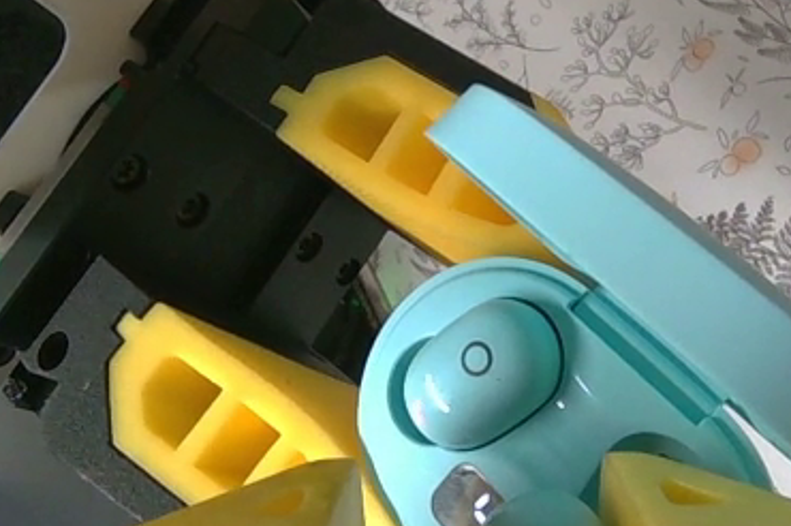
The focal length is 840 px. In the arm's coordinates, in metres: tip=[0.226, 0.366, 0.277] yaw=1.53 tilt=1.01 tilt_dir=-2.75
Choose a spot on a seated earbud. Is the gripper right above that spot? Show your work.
Seated earbud: pixel (473, 373)
Spot straight below the gripper: (520, 498)
Offset right in the picture: about -0.002 m
Offset up in the picture: about 0.014 m
Picture right, in the arm's axes = (cos(yaw), sin(yaw)) = (cos(1.53), sin(1.53)) = (0.041, 0.999)
Picture up, in the arm's axes = (-sin(yaw), cos(yaw)) = (-0.999, 0.041)
Move = offset right * picture right + offset up * picture up = -0.002 * (0.041, 0.999) + 0.014 * (-0.999, 0.041) = (-0.014, -0.001) m
New position = tip + move = (0.226, 0.366) + (-0.014, -0.001) = (0.212, 0.365) m
Length of the move = sqrt((-0.014)^2 + (-0.001)^2) = 0.014 m
Lined up (within 0.02 m)? 0.014 < 0.02, so yes
